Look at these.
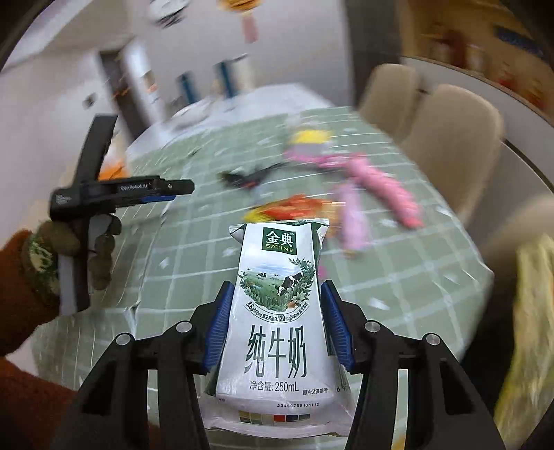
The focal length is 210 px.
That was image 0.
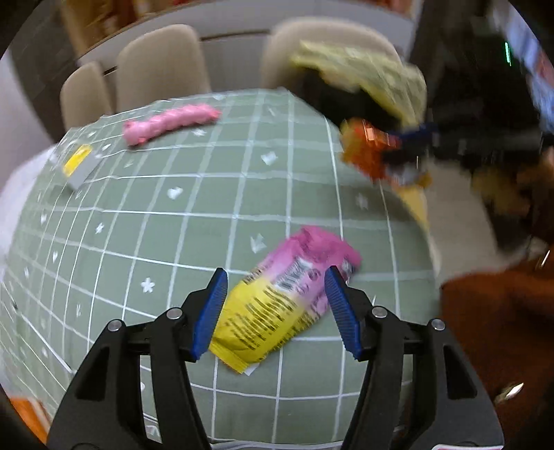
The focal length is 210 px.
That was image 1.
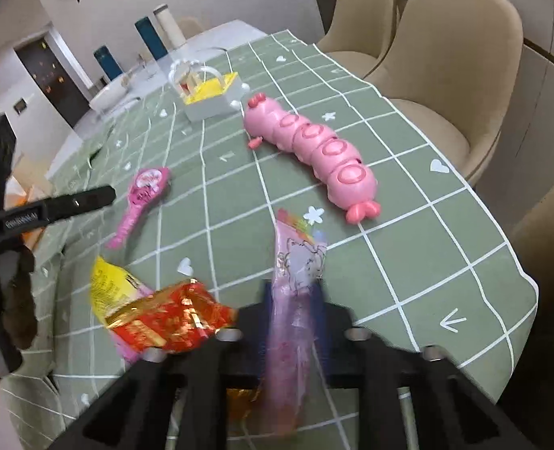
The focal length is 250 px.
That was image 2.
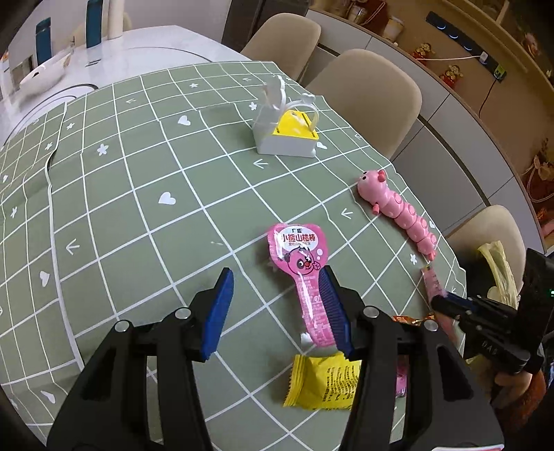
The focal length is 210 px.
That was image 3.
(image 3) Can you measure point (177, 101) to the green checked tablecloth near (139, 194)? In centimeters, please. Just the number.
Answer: 15.4
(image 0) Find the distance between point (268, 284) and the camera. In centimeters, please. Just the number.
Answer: 11.5
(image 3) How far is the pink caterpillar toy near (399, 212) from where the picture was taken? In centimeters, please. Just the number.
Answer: 21.7
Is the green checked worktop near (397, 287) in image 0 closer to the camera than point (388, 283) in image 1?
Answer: no
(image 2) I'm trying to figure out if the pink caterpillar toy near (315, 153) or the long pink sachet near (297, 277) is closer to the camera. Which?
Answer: long pink sachet
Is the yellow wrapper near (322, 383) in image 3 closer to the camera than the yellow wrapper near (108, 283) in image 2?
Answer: yes
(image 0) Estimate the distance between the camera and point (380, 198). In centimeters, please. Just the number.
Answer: 27.2
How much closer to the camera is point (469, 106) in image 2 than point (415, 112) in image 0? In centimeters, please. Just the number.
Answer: 35.0
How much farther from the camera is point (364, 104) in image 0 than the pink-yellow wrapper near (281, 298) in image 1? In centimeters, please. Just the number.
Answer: 97.1
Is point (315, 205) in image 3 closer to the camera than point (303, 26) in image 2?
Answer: yes
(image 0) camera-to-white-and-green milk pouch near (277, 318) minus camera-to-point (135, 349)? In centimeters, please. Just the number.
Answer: 4.0
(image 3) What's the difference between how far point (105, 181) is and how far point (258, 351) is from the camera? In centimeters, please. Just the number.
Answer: 2.2
